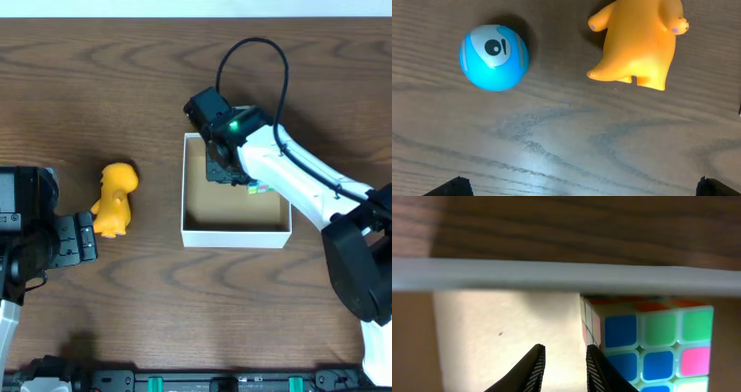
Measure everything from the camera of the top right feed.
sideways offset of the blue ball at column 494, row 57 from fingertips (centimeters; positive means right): -7
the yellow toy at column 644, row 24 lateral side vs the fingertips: right
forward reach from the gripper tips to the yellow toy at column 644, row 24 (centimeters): 14
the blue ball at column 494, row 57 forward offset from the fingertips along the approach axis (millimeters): 130
